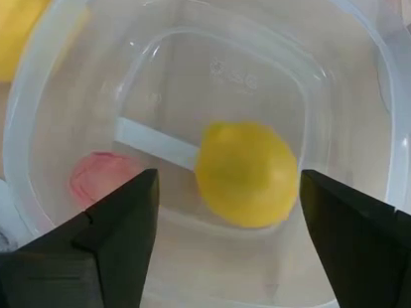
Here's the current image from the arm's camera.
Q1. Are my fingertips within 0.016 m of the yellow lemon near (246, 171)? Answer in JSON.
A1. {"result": false}

